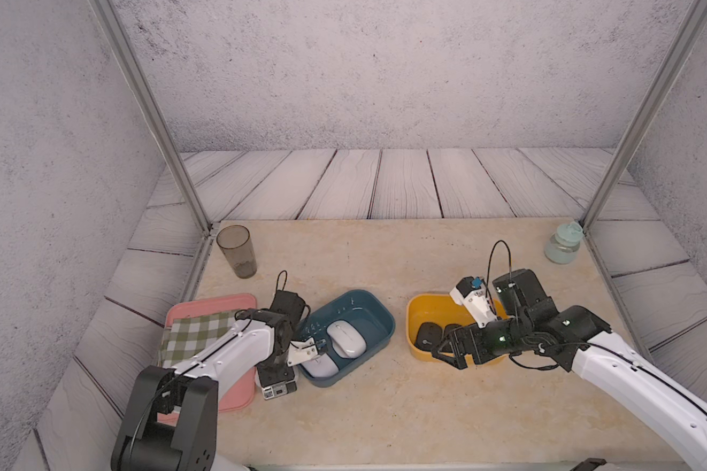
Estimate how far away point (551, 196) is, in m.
1.206
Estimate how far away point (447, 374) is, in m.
0.928
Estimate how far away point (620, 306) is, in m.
1.098
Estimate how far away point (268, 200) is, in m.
1.218
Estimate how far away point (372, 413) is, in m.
0.872
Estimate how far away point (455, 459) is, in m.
0.813
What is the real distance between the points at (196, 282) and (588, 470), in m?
1.009
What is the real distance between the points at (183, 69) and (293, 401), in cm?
79.2
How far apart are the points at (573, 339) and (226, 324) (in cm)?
77.9
